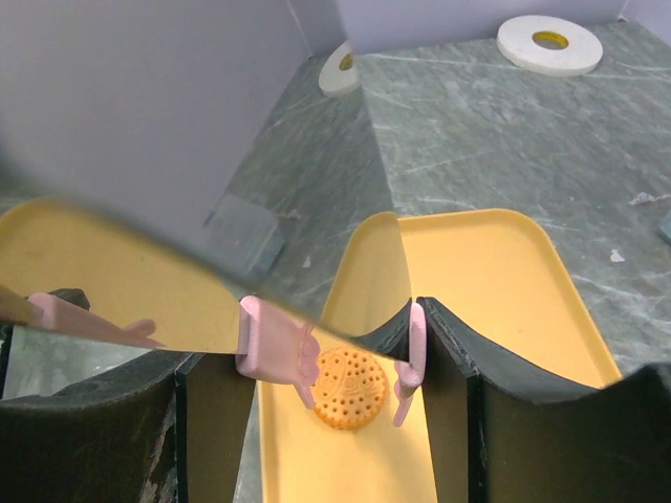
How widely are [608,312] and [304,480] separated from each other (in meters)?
0.24

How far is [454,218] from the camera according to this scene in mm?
355

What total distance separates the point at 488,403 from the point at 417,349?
0.140 feet

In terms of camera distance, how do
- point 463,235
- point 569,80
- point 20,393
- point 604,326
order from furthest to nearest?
point 569,80
point 463,235
point 604,326
point 20,393

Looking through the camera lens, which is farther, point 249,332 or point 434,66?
point 434,66

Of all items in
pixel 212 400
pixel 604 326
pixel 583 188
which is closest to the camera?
pixel 212 400

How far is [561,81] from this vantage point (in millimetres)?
486

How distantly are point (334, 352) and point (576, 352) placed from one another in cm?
16.0

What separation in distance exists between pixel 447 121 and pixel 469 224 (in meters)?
0.14

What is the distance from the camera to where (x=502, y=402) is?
6.6 cm

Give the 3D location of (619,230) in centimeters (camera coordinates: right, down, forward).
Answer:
(23.2, -1.8, 35.9)

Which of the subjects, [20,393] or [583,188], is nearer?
[20,393]

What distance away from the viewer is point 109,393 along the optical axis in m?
0.07

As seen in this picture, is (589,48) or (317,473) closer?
(317,473)

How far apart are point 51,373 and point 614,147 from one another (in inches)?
19.57

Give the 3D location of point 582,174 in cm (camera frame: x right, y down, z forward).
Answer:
(22.4, -7.0, 39.9)

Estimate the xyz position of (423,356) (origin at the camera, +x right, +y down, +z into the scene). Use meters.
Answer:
(0.022, 0.027, 0.114)

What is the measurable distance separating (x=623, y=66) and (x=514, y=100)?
0.16 m

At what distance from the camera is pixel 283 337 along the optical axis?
12.3 centimetres

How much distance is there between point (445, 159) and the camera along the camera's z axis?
40.8cm

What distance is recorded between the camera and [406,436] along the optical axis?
26.4 centimetres

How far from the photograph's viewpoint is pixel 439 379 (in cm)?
10.0

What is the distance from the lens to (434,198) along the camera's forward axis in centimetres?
38.1
